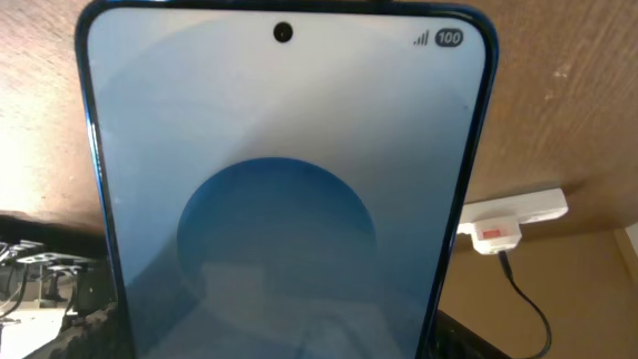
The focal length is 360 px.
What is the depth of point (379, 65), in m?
0.06
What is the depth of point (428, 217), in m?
0.07
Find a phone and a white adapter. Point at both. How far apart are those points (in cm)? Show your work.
Phone: at (285, 113), depth ≈ 6.8 cm
White adapter: at (493, 217), depth ≈ 42.6 cm
Difference in the image plane ≈ 25.3 cm
Depth difference = 42.6 - 6.8 = 35.8 cm
Total distance = √(difference in the image plane² + depth difference²) = √(25.3² + 35.8²) = 43.8 cm
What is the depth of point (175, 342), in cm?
9.0
